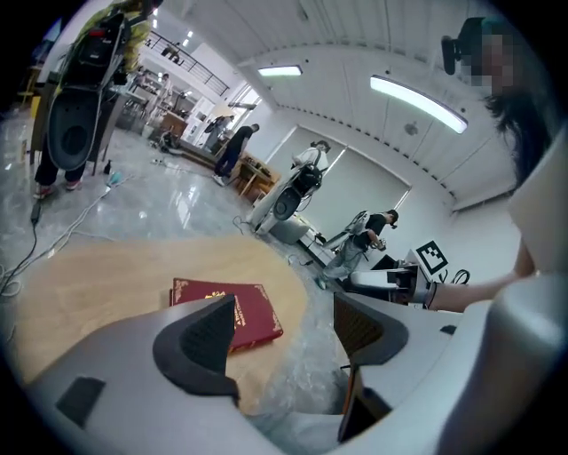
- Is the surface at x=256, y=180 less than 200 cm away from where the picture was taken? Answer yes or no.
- no
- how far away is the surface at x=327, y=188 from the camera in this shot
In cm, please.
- Roughly 289.9 cm.
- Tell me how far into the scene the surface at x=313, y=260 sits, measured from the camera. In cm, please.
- Looks like 266.9 cm.
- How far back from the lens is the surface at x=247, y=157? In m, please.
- Roughly 3.119 m.
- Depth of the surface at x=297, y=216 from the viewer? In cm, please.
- The depth is 307.6 cm.
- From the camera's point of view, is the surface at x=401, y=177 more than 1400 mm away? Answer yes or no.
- yes
